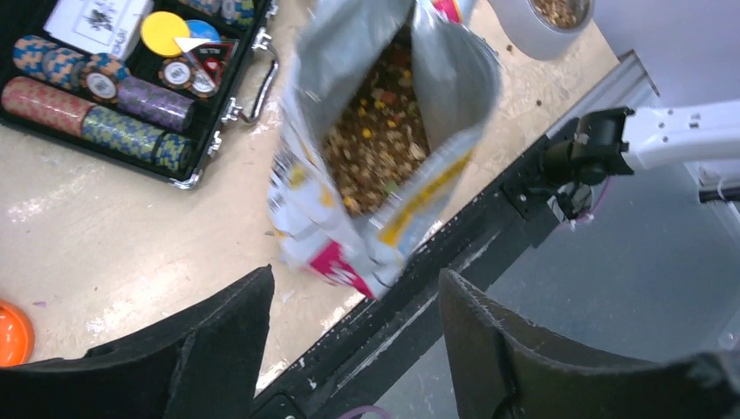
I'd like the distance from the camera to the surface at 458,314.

Somewhere near 0.118 meters.

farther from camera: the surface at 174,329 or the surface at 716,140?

I think the surface at 716,140.

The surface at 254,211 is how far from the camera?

Close to 0.461 meters.

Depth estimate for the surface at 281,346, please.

0.456 meters.

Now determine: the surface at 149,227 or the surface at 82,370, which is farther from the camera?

The surface at 149,227 is more distant.

